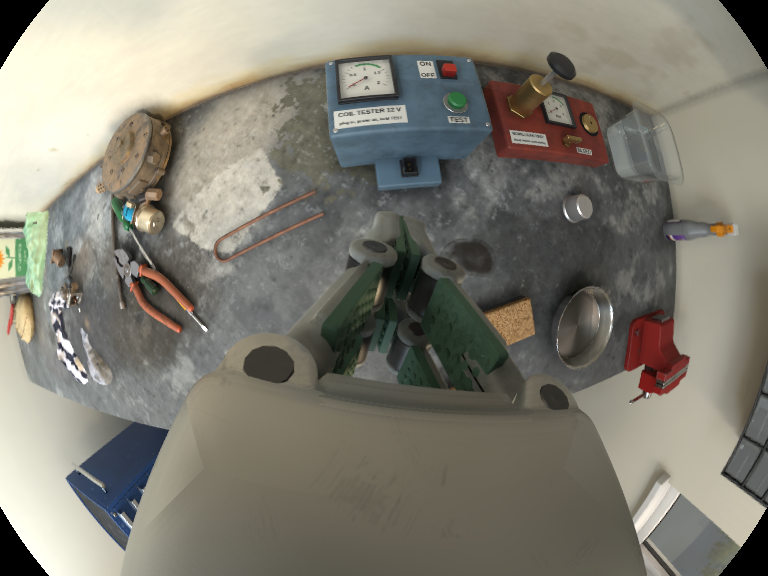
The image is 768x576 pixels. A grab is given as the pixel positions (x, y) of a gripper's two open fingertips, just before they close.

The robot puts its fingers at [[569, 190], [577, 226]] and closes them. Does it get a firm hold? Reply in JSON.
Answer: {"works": true}

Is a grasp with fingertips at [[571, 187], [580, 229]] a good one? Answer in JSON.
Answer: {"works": true}

